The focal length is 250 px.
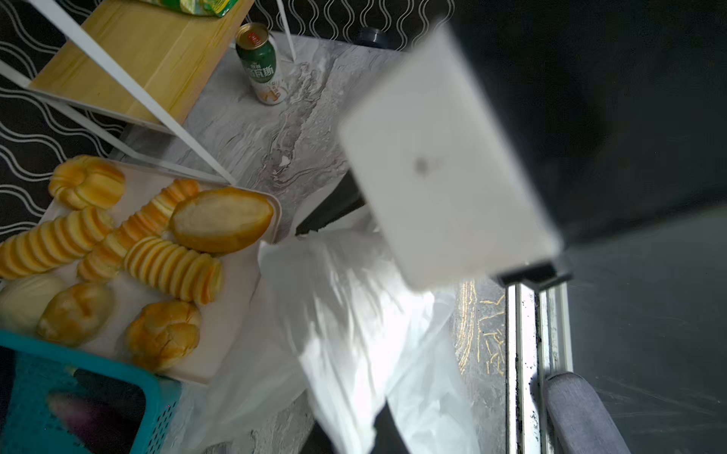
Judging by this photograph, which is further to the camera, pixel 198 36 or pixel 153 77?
pixel 198 36

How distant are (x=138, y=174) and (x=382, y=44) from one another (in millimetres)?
534

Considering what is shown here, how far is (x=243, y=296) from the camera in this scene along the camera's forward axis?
38.4 centimetres

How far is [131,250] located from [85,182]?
0.136 meters

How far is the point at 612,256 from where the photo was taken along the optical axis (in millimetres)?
407

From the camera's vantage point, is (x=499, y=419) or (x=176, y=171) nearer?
(x=499, y=419)

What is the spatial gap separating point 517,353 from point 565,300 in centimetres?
10.9

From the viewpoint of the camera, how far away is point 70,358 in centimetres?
26.8

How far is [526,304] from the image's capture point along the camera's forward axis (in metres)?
0.386

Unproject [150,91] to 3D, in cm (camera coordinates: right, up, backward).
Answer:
(-25.0, 13.7, -30.8)

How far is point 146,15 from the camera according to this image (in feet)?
1.148

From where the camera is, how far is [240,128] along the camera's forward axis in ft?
1.594

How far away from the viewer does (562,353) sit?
14.29 inches

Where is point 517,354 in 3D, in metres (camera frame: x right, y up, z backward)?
(0.231, -0.191, -0.366)

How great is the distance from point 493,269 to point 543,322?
444mm

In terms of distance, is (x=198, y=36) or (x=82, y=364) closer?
(x=82, y=364)

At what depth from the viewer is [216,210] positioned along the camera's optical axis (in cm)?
36.6

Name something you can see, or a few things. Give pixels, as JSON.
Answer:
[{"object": "bread tray", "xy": [239, 312]}]
